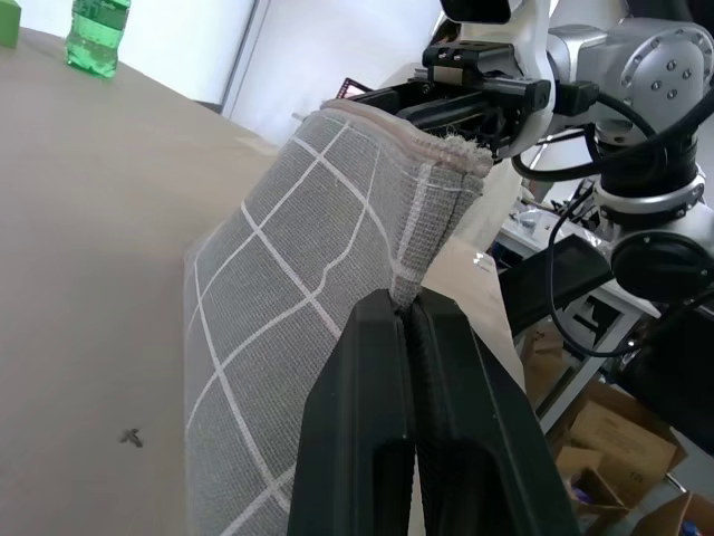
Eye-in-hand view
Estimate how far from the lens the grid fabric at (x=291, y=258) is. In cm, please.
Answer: 15.1 cm.
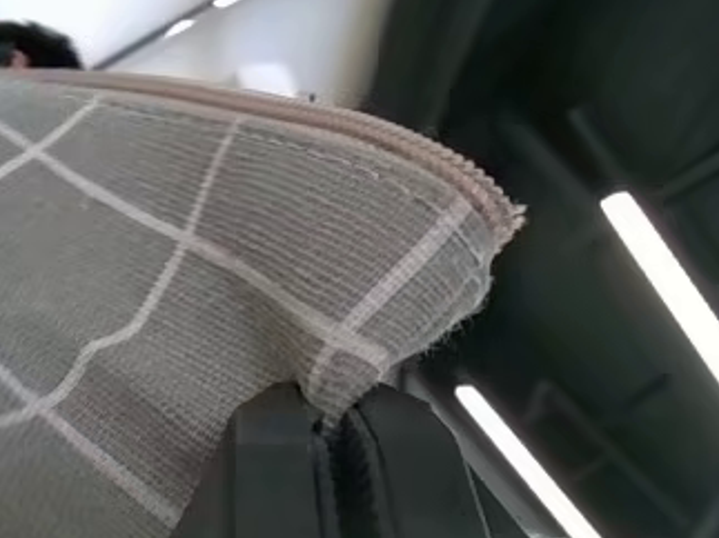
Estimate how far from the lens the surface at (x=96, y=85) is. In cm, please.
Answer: 15.1 cm.
